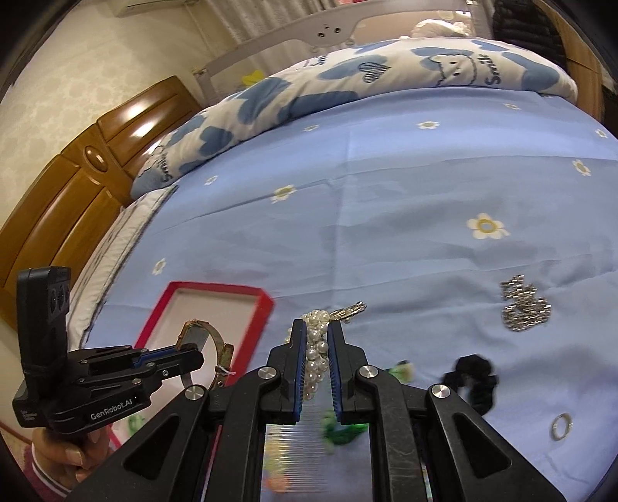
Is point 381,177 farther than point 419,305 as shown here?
Yes

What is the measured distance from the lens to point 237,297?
293 millimetres

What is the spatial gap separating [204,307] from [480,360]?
0.333 m

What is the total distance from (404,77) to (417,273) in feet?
2.118

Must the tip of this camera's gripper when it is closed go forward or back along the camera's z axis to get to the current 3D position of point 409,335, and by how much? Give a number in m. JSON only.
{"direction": "forward", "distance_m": 0.063}

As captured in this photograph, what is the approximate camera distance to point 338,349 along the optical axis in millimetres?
95

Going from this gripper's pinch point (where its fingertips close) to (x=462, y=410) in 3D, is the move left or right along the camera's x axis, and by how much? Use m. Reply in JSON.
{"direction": "right", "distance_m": 0.043}

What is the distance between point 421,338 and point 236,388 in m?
0.170

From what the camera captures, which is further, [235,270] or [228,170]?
[228,170]

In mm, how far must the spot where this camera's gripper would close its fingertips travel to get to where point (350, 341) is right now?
94

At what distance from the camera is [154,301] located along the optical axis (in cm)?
37.8

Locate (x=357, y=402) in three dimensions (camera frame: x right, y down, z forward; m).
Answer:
(0.014, 0.044, 0.066)

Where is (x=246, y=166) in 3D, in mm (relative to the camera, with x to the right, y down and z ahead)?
(-182, -263, 579)

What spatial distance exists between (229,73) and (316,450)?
6.064ft

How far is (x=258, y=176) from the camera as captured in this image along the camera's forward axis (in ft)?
1.660

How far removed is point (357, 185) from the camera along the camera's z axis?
13.63 inches

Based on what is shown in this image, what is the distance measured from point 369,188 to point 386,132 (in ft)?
0.677

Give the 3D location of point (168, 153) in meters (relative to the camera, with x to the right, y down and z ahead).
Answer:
(-0.614, -0.471, 0.780)

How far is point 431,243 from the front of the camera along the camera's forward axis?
239mm

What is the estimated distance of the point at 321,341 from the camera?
126 mm

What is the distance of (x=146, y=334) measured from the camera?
11.76 inches

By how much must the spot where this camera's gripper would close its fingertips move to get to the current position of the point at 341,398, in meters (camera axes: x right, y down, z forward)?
(0.008, 0.006, -0.061)

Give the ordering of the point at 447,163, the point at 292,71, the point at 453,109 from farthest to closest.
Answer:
the point at 292,71 → the point at 453,109 → the point at 447,163

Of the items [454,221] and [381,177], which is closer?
[454,221]

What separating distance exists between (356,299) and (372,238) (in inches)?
3.20

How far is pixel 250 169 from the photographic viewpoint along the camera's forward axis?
1.821 ft

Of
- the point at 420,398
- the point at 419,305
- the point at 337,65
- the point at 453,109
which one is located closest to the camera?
the point at 420,398
